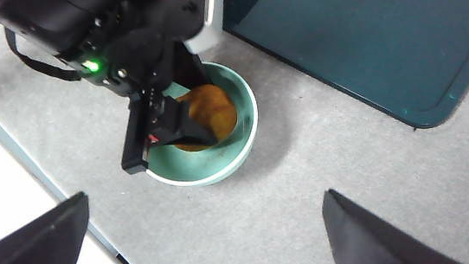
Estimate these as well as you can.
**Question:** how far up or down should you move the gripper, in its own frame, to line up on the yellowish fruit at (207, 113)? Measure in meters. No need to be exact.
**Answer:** Move the gripper 0.05 m down.

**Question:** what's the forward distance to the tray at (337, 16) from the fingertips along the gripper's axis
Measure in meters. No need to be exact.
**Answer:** Around 0.31 m to go.

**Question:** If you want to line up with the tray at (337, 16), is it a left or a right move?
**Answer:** I'd say right.

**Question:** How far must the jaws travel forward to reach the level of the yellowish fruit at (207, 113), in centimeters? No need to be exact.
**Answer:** Estimated 20 cm.

